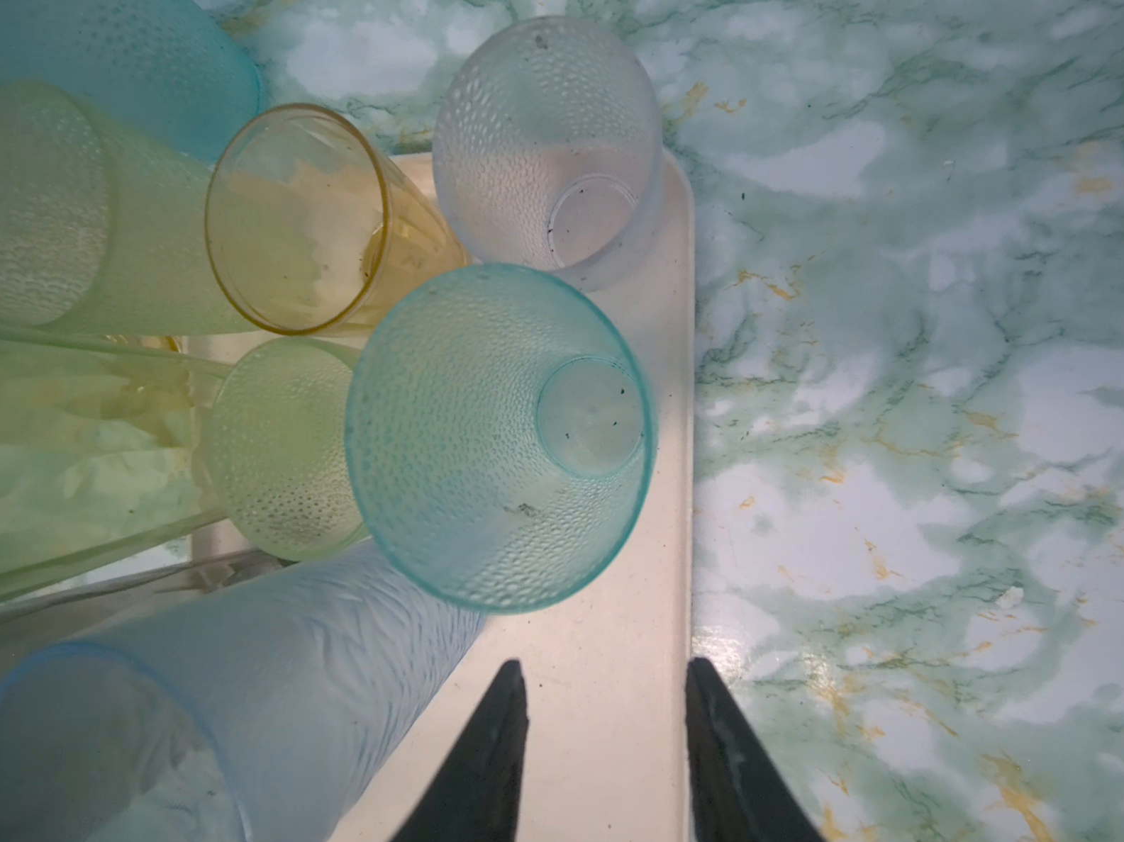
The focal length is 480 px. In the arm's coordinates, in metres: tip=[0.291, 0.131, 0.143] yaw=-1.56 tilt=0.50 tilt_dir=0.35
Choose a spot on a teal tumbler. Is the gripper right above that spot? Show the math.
Teal tumbler: pixel (548, 402)
Spot straight below the gripper: (646, 527)
Error right in the image ≈ -0.045 m
Error up in the image ≈ 0.054 m
Image right, in the arm's axes = (cos(yaw), sin(yaw)) = (cos(-1.56), sin(-1.56)) = (0.011, -1.000)
Image up, in the arm's axes = (-sin(yaw), cos(yaw)) = (1.000, 0.011)
Move = error right × image right + error up × image up = -0.045 × (0.011, -1.000) + 0.054 × (1.000, 0.011) = (0.054, 0.046) m
Goal = tip + move = (0.291, 0.131) + (0.054, 0.046) = (0.345, 0.177) m
Length of the move = √(0.054² + 0.046²) = 0.071 m
Lined up (within 0.02 m)? 0.071 ≥ 0.02, so no
